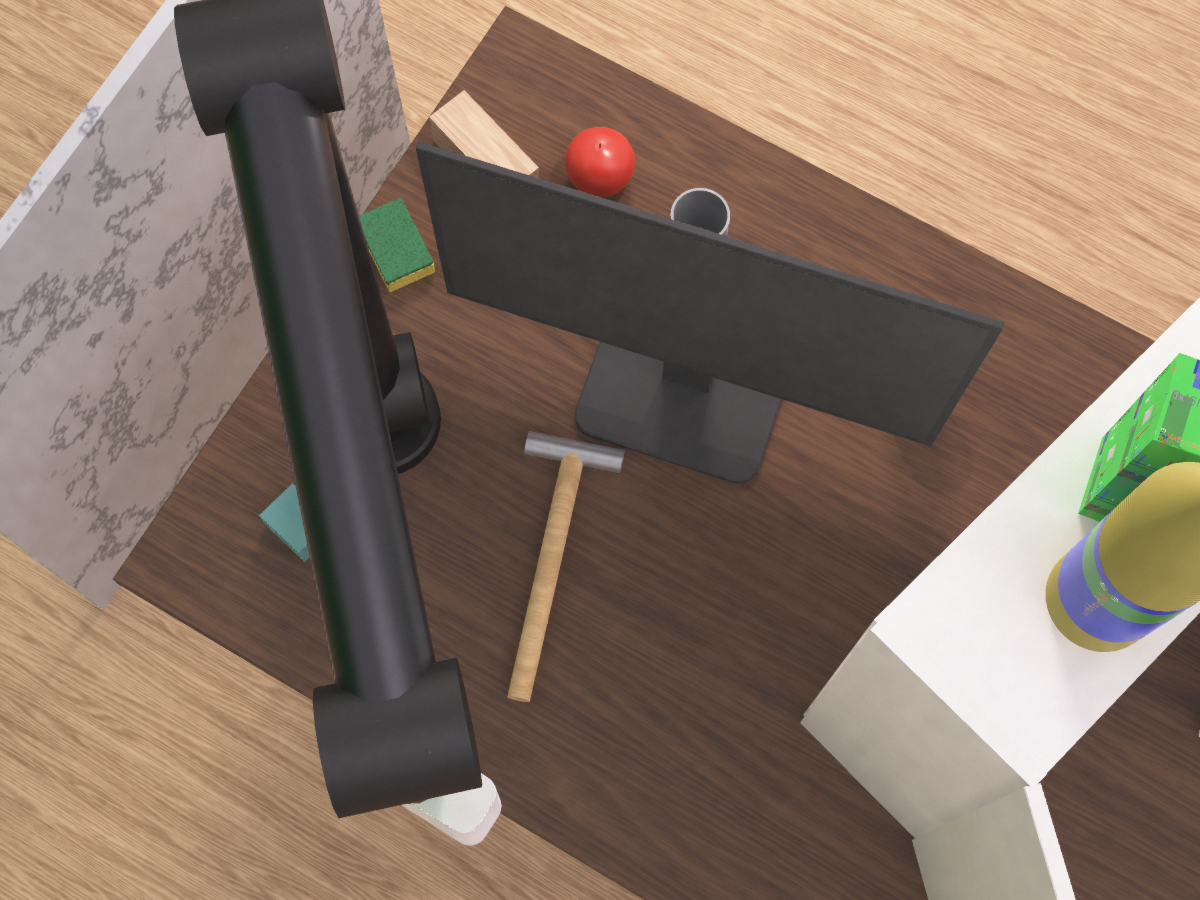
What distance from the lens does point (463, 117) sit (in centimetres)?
200.8

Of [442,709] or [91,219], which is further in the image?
[91,219]

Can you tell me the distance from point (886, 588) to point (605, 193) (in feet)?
1.841

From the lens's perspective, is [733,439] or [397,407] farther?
[733,439]

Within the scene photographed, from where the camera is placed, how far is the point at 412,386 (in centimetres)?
180.3

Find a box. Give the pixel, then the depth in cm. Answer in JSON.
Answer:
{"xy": [1147, 438], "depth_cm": 123.3}

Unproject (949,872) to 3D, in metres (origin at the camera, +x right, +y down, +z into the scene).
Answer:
(0.341, 0.412, 1.667)

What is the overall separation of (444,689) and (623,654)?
61.8cm

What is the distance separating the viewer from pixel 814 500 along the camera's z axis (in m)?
1.931

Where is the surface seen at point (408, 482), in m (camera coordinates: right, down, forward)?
(-0.217, 0.037, 1.937)

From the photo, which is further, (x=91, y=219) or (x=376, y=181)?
(x=376, y=181)

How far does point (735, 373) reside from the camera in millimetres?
1843

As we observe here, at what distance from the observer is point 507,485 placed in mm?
1936

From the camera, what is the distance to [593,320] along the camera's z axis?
1.836m

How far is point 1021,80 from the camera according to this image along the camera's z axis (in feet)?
9.215

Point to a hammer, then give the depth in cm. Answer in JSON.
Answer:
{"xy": [553, 544], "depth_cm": 188.9}

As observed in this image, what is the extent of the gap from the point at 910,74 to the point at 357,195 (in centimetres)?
93.0

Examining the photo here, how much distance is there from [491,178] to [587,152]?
16.36 inches

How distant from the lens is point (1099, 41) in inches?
111.44
